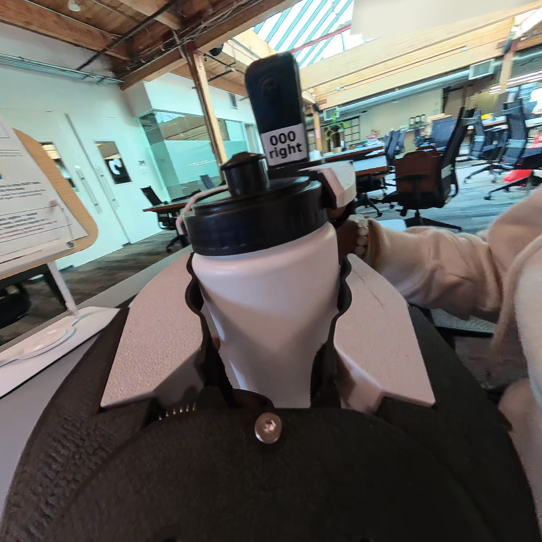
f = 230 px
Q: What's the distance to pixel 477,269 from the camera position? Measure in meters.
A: ~0.2 metres
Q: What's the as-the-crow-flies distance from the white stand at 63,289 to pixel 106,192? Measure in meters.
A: ~5.1 metres
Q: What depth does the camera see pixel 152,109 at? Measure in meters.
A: ~4.7 metres
